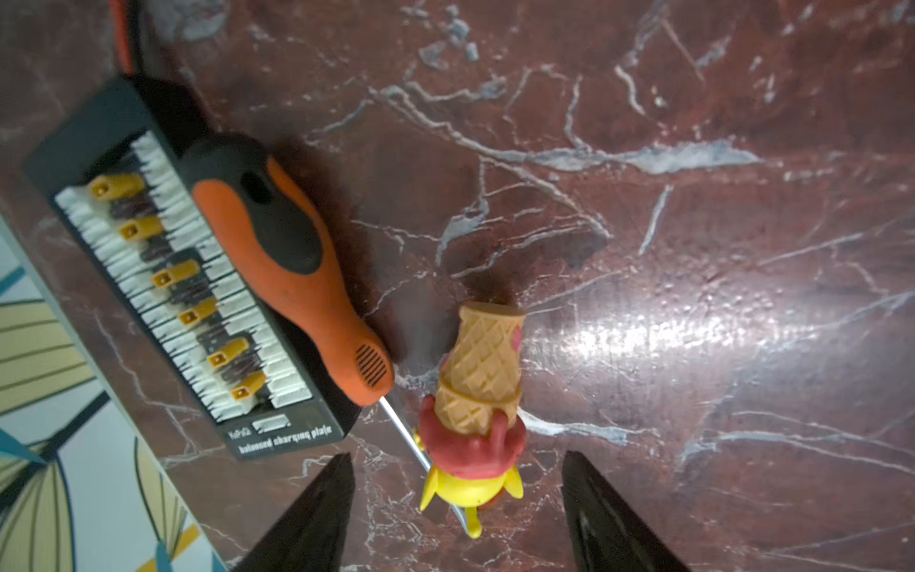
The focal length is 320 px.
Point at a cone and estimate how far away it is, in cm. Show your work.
Location: (481, 370)
Edges: (445, 363), (519, 376)
Apparent size = sqrt((519 - 445)^2 + (376 - 363)^2) = 75 px
Real size ≈ 2.6 cm
Depth = focal length * real size / apparent size = 320 * 2.6 / 75 = 11.1 cm
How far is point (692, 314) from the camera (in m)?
0.113
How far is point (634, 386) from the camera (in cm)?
12.6
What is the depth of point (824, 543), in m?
0.136
